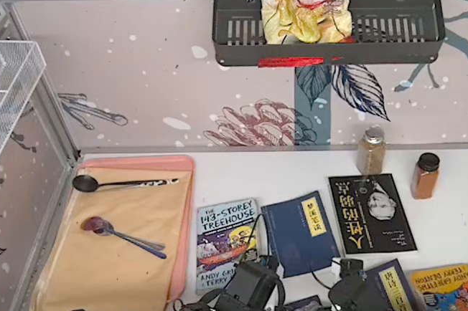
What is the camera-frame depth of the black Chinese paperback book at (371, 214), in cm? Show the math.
Real size ≈ 14.5 cm
Edges: (338, 222), (404, 207)
Size in the image = √((404 − 338)² + (222 − 207)²) = 68 px
Focal length ≈ 520 px
Depth = focal length × real size ÷ size in the image = 520 × 14.5 ÷ 68 = 110.9 cm
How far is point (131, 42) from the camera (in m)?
1.076
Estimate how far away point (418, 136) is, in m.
1.255
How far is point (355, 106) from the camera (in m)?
1.217
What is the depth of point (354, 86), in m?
1.177
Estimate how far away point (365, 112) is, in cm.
123.0
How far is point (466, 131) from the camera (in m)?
1.255
